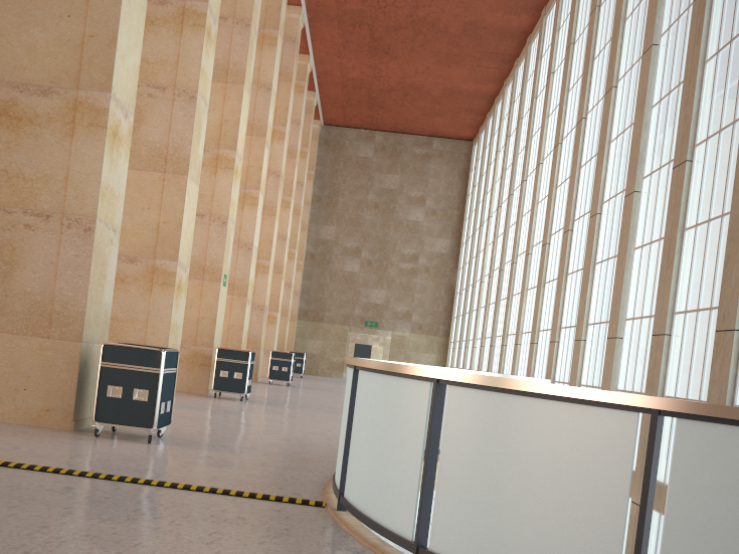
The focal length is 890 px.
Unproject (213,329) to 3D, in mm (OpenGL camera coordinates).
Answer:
(-4871, -1629, -27573)

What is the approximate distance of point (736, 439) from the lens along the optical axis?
5.75 m

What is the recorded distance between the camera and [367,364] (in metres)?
9.29

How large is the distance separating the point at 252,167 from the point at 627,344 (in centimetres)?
1821

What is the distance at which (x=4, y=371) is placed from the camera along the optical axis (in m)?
14.3

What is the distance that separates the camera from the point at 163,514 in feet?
28.2

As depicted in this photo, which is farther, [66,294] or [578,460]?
[66,294]

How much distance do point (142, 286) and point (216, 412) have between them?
11.6ft

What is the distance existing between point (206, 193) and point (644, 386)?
48.7ft

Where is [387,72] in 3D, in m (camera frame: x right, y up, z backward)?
(0.95, 11.12, -50.18)

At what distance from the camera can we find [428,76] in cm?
5011

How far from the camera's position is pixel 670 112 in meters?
20.5

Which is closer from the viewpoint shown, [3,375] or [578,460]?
[578,460]

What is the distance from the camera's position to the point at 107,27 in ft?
48.7

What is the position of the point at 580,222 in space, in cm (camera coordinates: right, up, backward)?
(637, 161, -2760)

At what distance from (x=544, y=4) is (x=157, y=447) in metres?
31.0

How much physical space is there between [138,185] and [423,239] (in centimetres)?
4206

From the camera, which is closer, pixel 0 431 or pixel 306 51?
pixel 0 431

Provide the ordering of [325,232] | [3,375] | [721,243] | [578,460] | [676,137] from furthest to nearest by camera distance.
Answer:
[325,232] > [676,137] > [721,243] > [3,375] > [578,460]

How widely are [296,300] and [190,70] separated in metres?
39.7

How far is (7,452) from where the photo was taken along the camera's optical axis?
11168 millimetres

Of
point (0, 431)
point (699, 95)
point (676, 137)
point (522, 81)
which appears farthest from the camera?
point (522, 81)

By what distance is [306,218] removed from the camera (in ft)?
201
